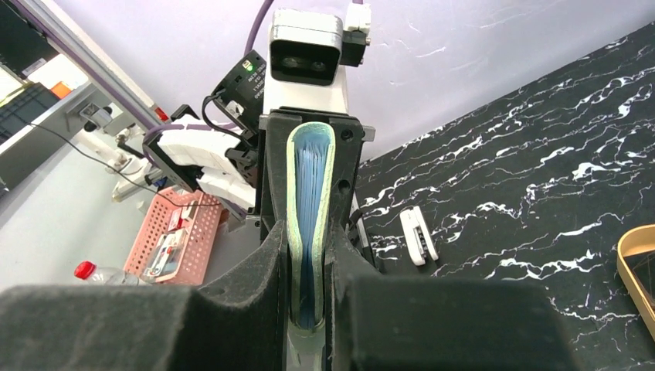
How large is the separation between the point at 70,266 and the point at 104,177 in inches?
30.71

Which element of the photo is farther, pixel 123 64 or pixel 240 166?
pixel 123 64

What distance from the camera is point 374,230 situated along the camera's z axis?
629 mm

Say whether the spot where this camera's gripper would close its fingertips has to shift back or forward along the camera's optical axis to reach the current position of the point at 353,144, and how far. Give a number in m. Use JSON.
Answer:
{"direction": "forward", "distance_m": 0.066}

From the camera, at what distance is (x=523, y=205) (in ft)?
1.694

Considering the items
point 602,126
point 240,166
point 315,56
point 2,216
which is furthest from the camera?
point 2,216

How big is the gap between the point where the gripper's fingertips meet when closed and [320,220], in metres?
0.025

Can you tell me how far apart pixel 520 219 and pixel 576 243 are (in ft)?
0.258

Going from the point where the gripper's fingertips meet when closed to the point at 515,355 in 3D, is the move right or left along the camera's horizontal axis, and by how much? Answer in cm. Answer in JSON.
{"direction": "right", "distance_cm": 2.4}

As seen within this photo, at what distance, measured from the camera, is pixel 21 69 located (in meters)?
0.684

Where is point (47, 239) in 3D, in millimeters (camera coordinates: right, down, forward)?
(-1729, 314, 2040)

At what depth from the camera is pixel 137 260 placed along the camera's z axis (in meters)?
0.845

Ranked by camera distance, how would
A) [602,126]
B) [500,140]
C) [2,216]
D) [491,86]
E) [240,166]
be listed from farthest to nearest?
[2,216] → [491,86] → [500,140] → [602,126] → [240,166]

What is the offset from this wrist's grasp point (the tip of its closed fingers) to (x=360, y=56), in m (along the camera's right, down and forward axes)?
(0.028, -0.101, 0.062)

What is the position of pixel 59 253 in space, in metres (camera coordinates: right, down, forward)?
(-1.677, 0.400, 2.069)

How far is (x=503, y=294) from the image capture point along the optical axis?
0.032 metres

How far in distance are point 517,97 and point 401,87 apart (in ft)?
0.773

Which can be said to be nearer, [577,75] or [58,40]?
[58,40]

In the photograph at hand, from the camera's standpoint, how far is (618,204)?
0.449 meters

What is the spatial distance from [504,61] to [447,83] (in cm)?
12.3

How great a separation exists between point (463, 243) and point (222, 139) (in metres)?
0.389

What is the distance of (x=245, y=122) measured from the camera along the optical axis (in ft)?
1.008

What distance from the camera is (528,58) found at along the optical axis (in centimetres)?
70.1

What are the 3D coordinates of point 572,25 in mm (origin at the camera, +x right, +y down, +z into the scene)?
(493, -329, 668)

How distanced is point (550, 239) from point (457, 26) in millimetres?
430

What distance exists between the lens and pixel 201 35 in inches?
24.05
